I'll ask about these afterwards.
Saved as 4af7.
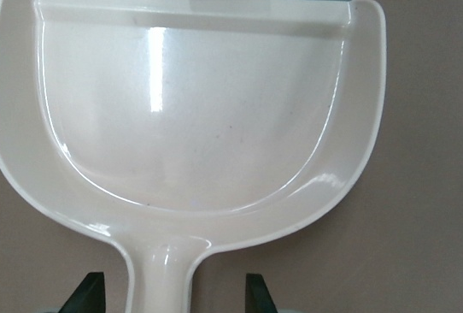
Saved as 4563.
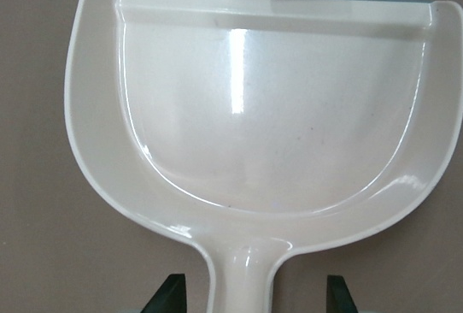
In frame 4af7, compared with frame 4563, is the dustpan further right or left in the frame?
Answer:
left
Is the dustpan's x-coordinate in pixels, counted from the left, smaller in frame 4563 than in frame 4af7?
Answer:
no
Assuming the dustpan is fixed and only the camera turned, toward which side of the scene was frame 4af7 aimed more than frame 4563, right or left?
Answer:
right
